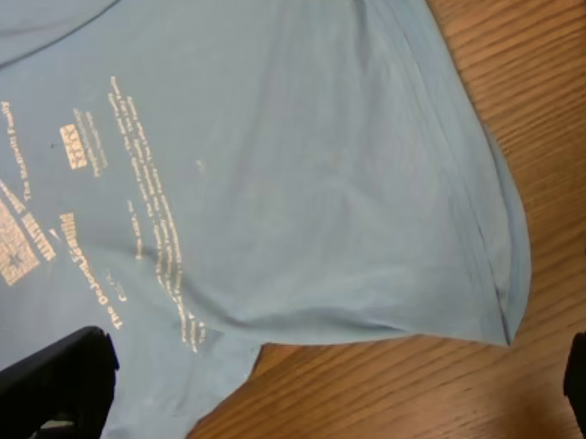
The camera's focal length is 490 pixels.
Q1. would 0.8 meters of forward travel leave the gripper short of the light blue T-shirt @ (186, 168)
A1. no

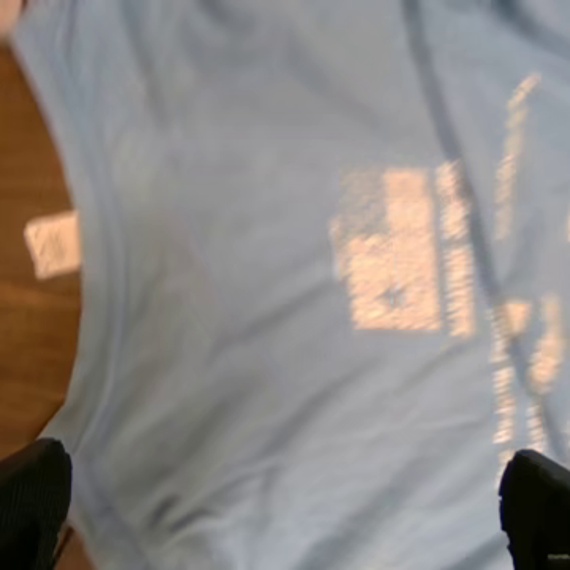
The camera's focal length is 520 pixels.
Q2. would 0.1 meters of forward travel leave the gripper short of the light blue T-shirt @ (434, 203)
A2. yes

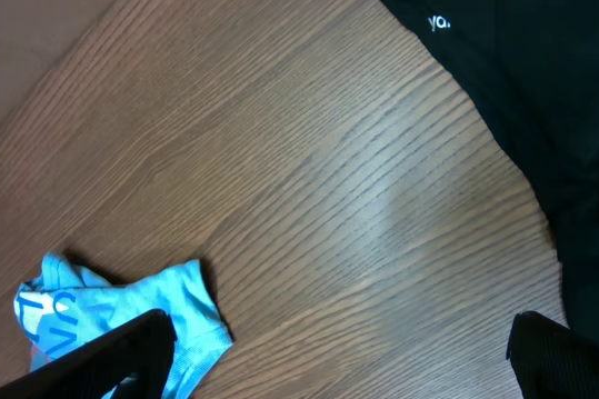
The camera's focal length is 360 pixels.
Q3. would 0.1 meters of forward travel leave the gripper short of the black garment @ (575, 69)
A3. yes

